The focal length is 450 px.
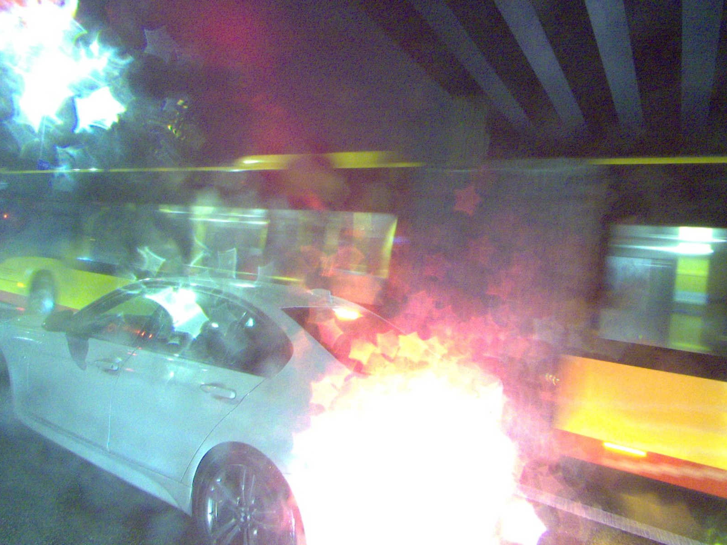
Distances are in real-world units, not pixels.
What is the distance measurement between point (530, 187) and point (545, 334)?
4.30 ft

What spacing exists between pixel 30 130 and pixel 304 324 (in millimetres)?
27866

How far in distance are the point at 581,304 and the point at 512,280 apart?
24.2 inches

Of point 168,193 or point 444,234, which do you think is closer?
point 444,234

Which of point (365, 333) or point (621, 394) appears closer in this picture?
point (365, 333)

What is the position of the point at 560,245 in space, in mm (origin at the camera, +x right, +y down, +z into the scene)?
(1767, -238, 4158)

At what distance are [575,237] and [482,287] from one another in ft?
2.95

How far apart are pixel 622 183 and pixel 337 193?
9.32 ft

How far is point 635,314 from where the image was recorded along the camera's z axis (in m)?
3.78

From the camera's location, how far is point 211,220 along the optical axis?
7.56 m

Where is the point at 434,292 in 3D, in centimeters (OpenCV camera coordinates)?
(71, 20, 461)

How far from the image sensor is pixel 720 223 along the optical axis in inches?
143

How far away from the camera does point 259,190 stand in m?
5.70

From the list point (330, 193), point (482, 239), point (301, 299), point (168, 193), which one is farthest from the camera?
point (168, 193)

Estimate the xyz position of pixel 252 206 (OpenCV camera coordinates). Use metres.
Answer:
(-1.45, -0.82, 5.75)

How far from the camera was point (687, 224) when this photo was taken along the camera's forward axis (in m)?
3.75

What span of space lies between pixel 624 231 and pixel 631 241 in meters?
0.12

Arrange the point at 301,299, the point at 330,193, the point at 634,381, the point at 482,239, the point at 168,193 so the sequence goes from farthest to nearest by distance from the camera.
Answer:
the point at 168,193 > the point at 330,193 > the point at 482,239 > the point at 634,381 > the point at 301,299

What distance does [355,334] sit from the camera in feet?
9.83

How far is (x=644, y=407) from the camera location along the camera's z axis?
374cm

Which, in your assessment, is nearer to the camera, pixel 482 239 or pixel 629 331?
pixel 629 331

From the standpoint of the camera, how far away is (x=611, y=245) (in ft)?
12.9

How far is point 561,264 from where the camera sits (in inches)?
163
